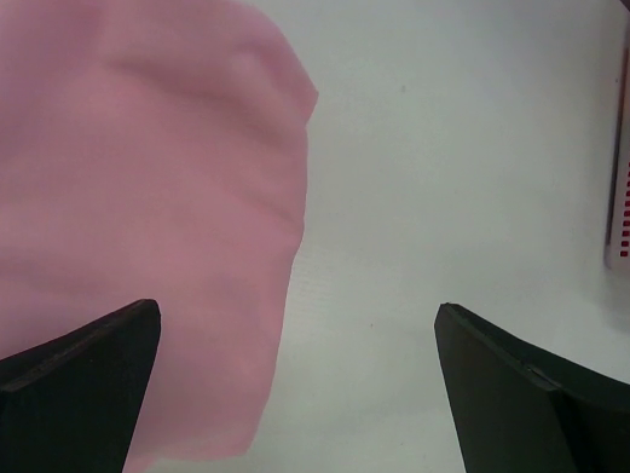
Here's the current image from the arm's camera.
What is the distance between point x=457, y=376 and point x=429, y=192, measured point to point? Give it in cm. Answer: Roughly 22.0 cm.
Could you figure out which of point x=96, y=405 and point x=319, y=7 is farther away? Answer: I think point x=319, y=7.
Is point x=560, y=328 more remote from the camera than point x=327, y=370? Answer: yes
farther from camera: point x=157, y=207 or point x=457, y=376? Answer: It's point x=157, y=207.
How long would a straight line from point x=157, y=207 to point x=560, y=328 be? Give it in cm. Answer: Around 39.2 cm, point to point.
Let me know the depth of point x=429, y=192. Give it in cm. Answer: Approximately 33.0 cm.
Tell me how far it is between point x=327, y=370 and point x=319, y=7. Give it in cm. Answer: My estimate is 20.9 cm.
